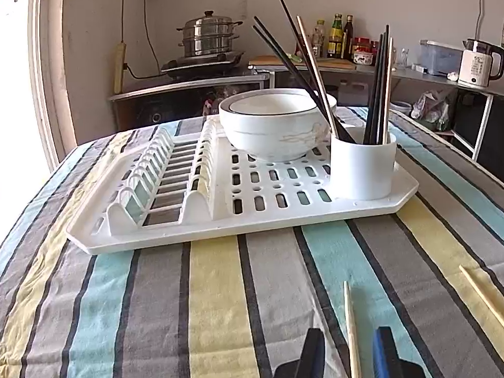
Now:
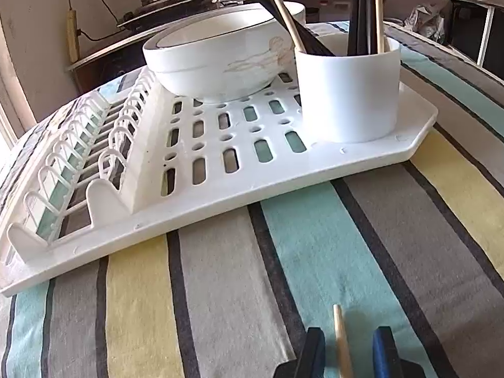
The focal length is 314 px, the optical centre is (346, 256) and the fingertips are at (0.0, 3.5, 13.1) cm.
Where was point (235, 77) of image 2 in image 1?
[284, 146]
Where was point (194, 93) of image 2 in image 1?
[251, 151]
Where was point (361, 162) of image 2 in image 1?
[365, 210]
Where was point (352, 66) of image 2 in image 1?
[365, 151]
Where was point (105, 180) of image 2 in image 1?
[200, 193]
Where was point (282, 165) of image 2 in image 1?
[316, 207]
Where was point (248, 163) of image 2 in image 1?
[293, 204]
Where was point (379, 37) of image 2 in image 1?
[384, 133]
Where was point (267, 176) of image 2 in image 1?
[306, 212]
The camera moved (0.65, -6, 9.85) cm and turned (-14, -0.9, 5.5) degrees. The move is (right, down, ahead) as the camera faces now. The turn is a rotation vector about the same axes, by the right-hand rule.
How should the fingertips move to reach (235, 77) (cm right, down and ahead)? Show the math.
In image 1: (284, 146)
Lens distortion: too large to triangulate
Depth by eye ≈ 20.9 cm
Right of the camera ≈ -8.8 cm
Down from the camera ≈ -14.2 cm
Offset = (right, down, depth) - fingertips = (-8.8, -14.2, 20.9) - (0.0, 3.5, 13.1) = (-8.8, -17.7, 7.8) cm
Would closing now pinch that exact spot? no
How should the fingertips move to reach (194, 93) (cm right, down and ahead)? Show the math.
In image 1: (251, 151)
Lens distortion: too large to triangulate
Depth by eye ≈ 21.6 cm
Right of the camera ≈ -12.8 cm
Down from the camera ≈ -13.7 cm
Offset = (right, down, depth) - fingertips = (-12.8, -13.7, 21.6) - (0.0, 3.5, 13.1) = (-12.8, -17.2, 8.5) cm
Would closing now pinch that exact spot? no
